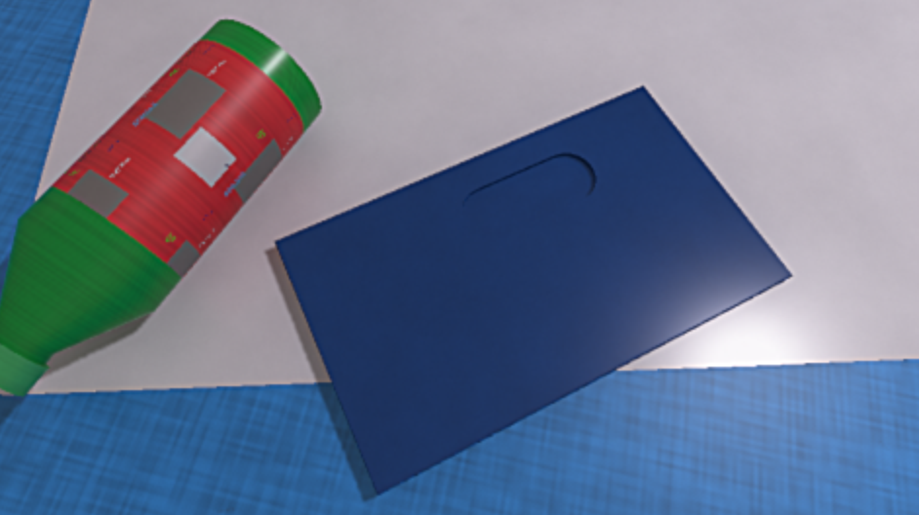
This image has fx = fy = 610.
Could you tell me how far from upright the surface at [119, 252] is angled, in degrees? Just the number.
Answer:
46
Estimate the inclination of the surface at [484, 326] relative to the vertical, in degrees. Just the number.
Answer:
90
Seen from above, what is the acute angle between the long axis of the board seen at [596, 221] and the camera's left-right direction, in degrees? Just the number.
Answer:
27
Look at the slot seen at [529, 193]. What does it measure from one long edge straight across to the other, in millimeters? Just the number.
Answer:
28
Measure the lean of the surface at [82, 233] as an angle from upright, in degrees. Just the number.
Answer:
72
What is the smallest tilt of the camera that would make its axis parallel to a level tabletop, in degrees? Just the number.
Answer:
68
